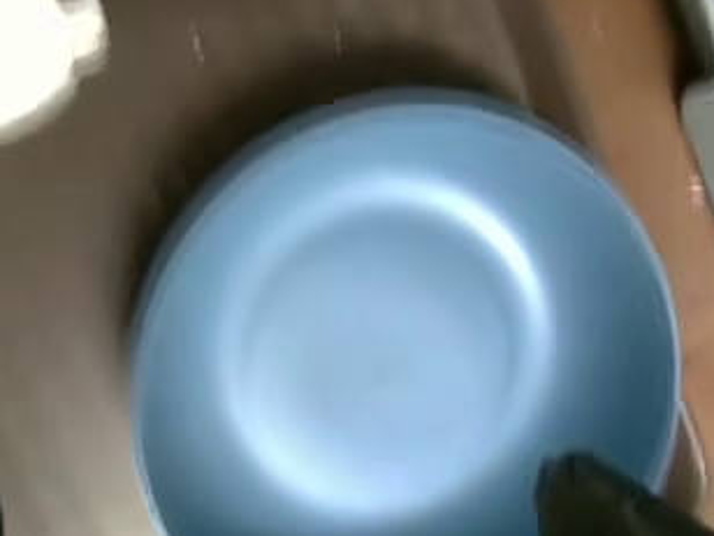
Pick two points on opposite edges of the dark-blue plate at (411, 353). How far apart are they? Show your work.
Actual size: about 20.6 cm
Edges: (133, 364), (680, 364)
Size in pixels = 680 - 133 = 547 px
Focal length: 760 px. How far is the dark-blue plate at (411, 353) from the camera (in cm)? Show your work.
Depth = focal length * actual size / size in pixels = 760 * 20.6 / 547 = 28.6 cm
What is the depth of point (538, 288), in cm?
31.3
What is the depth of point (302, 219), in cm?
29.2
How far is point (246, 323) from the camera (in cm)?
29.7
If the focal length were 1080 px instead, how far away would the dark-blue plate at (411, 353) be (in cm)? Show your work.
Depth = focal length * actual size / size in pixels = 1080 * 20.6 / 547 = 40.7 cm
